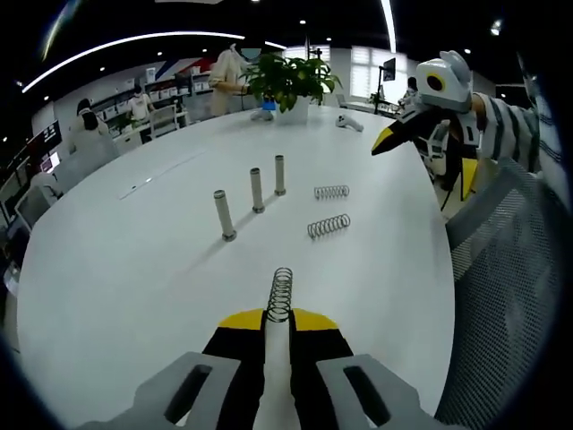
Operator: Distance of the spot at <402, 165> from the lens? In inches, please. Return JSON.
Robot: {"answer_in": 15.6}
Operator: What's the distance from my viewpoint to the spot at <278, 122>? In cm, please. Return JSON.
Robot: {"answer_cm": 74.4}
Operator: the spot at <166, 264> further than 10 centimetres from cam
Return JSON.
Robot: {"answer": true}
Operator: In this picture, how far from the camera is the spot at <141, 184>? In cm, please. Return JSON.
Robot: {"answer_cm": 34.9}
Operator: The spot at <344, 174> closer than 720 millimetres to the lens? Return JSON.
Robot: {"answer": true}
